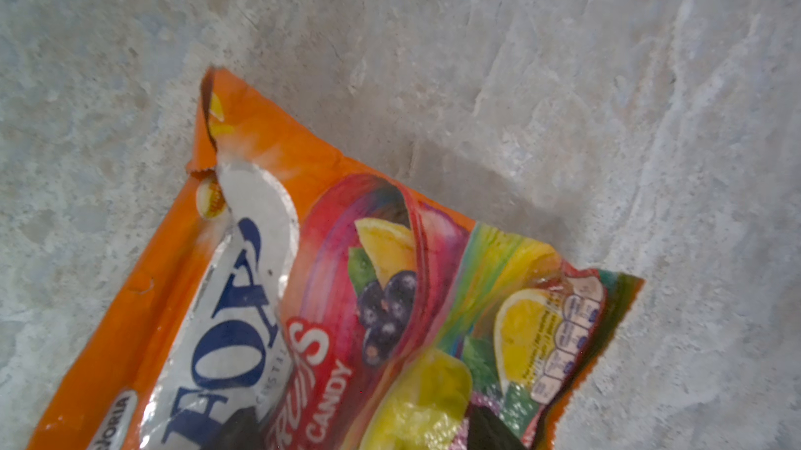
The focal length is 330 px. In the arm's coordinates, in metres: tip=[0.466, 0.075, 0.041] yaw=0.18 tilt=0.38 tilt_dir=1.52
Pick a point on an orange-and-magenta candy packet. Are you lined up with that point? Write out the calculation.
Orange-and-magenta candy packet: at (315, 304)
Going straight down, the gripper lands at: (361, 425)
Error right in the picture ~ -0.012 m
Error up in the picture ~ 0.036 m
Picture right, in the arm's axes = (cos(yaw), sin(yaw)) = (cos(0.18), sin(0.18)) = (0.984, 0.179)
Picture up, in the arm's axes = (-sin(yaw), cos(yaw)) = (-0.179, 0.984)
Move = error right * picture right + error up * picture up = -0.012 * (0.984, 0.179) + 0.036 * (-0.179, 0.984) = (-0.018, 0.033) m
Goal = tip + move = (0.466, 0.075) + (-0.018, 0.033) = (0.448, 0.108) m
Distance to move = sqrt((-0.018)**2 + 0.033**2) = 0.038 m
Lined up (within 0.02 m)? 0.038 >= 0.02, so no
